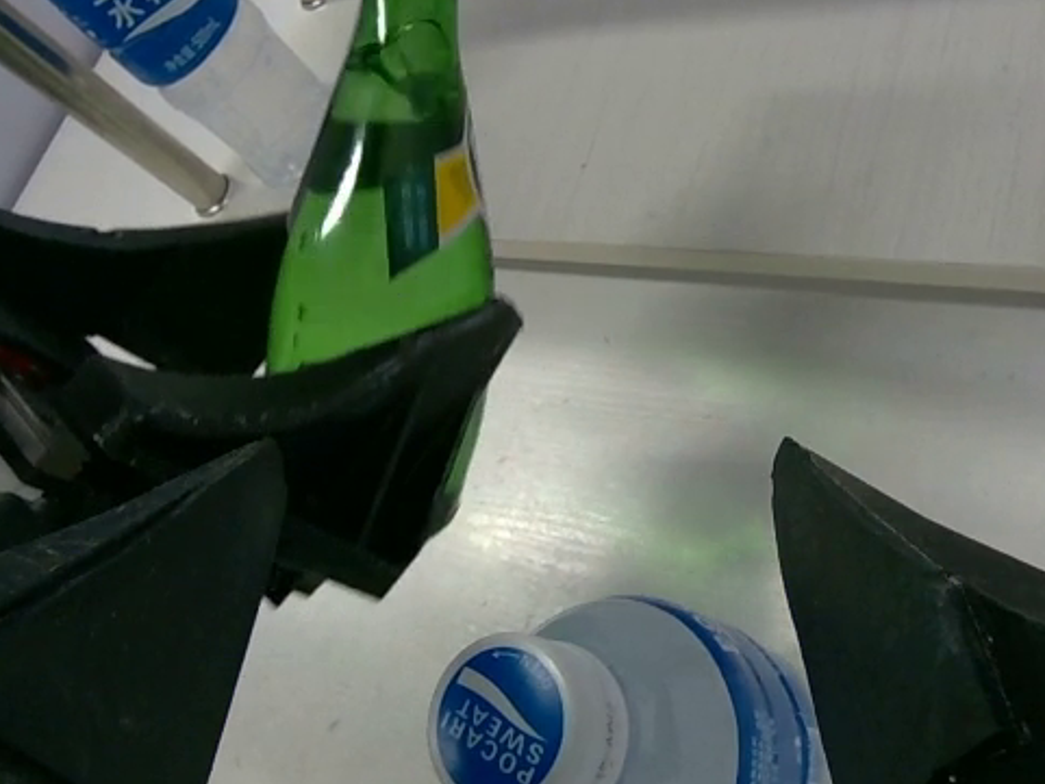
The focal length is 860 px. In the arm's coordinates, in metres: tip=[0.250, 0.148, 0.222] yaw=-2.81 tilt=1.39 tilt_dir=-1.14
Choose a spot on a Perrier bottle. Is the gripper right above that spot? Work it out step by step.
Perrier bottle: at (389, 255)
Spot straight below the gripper: (765, 622)
Offset right in the image ≈ -0.056 m
Offset up in the image ≈ 0.076 m
Image right, in the arm's axes = (cos(yaw), sin(yaw)) = (cos(-2.81), sin(-2.81)) = (-0.946, -0.326)
Image up, in the arm's axes = (-sin(yaw), cos(yaw)) = (0.326, -0.946)
Move = offset right × image right + offset up × image up = -0.056 × (-0.946, -0.326) + 0.076 × (0.326, -0.946) = (0.078, -0.054) m
Target = tip + move = (0.250, 0.148) + (0.078, -0.054) = (0.328, 0.094) m
Length of the move = √(0.078² + (-0.054)²) = 0.095 m
Lined up (within 0.02 m)? 0.095 ≥ 0.02, so no
